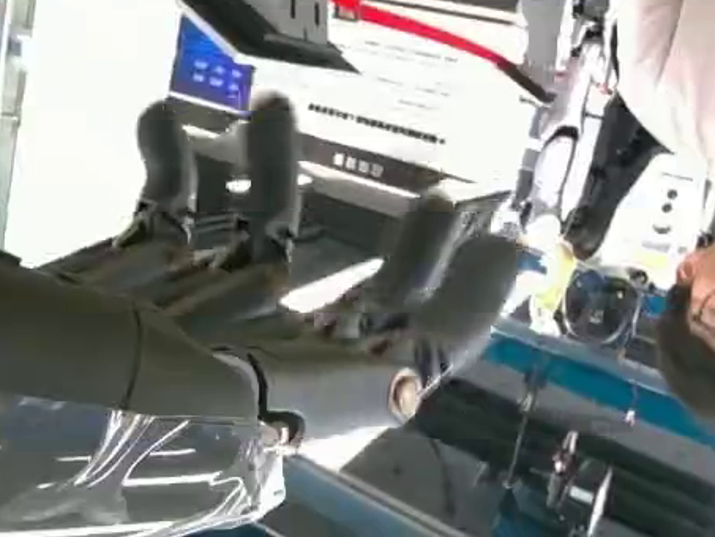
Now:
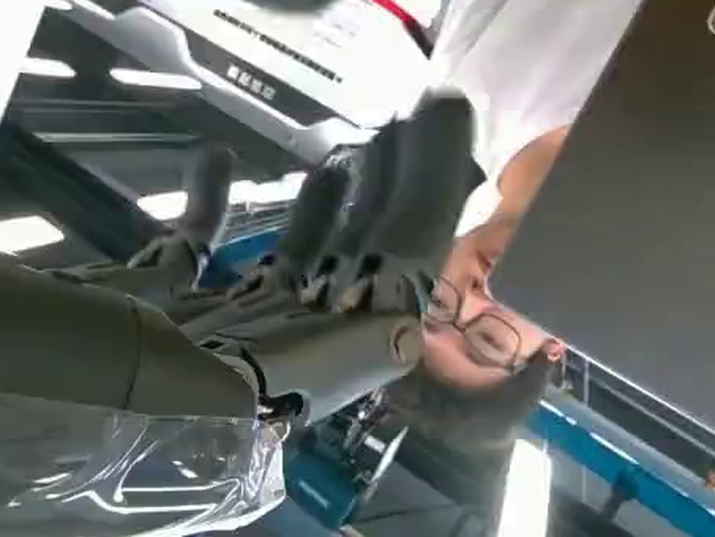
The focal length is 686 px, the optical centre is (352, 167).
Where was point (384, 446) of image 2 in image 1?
[591, 498]
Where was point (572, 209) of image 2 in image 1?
out of view
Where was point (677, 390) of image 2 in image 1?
out of view
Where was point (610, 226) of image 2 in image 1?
out of view
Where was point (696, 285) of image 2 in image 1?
out of view
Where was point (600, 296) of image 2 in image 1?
out of view
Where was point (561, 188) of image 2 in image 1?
out of view
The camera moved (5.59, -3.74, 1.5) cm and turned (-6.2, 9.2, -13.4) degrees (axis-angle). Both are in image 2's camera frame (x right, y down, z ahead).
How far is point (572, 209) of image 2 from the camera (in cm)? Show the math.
Same point in image 1: out of view, so can't triangulate
Depth ≈ 19.6 cm
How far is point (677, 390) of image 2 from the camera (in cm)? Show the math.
Same point in image 1: out of view, so can't triangulate
Depth ≈ 18.7 cm
